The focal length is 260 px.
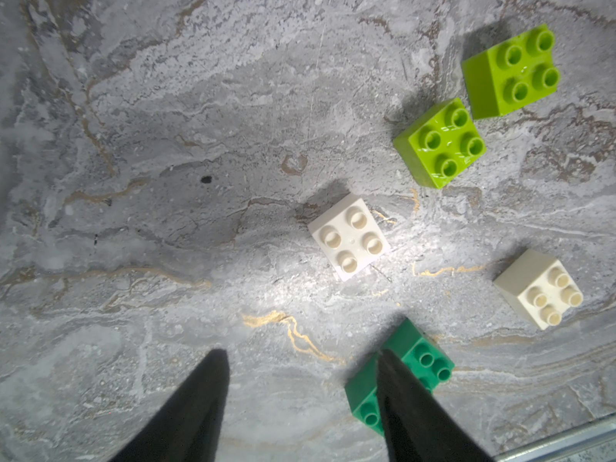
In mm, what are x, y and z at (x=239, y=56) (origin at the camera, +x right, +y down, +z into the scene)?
(-36, -84, 130)

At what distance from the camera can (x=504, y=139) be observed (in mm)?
155

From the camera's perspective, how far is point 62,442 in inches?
6.68

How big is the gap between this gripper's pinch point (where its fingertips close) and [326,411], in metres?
0.12

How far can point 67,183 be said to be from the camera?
13.6 cm

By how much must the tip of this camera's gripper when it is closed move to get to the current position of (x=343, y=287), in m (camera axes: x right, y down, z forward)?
(0.024, -0.014, 0.070)

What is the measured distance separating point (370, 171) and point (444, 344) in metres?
0.13

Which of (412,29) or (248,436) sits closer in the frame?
(412,29)

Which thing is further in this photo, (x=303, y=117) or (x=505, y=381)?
(x=505, y=381)

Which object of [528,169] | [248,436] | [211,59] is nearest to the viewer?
[211,59]

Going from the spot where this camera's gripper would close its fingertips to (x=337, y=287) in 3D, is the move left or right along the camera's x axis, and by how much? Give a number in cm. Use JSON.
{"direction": "right", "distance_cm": 2.0}

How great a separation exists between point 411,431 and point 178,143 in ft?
0.49

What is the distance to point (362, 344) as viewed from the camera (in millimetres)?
178

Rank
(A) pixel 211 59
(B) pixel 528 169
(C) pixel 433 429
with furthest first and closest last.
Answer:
(B) pixel 528 169, (A) pixel 211 59, (C) pixel 433 429

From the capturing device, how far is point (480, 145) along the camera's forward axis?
0.13m

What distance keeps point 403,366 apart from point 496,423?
0.634 ft

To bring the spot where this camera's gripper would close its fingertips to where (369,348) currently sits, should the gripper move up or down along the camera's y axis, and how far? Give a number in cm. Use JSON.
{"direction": "down", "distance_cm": 2.7}

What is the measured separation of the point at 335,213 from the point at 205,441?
0.10 m

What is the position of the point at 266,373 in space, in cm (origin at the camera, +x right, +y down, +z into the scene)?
(-2.8, 8.8, 17.5)

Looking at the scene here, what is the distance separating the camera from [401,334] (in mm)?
172

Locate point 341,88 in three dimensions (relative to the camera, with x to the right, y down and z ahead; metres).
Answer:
(0.018, -0.073, 0.139)

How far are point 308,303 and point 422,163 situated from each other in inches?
3.98

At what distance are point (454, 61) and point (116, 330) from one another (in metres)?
0.24

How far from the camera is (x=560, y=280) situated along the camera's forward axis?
0.16 m

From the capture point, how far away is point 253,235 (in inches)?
6.02

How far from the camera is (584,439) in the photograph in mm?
220
